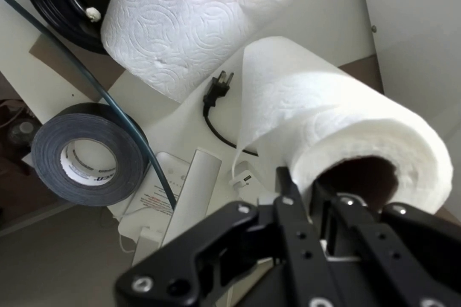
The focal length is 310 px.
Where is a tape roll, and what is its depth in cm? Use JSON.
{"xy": [91, 184], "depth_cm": 46.1}
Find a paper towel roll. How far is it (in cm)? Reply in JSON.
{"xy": [321, 120], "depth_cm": 13.4}
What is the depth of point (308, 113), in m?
0.139
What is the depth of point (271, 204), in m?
0.135
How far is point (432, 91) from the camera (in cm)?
35.4
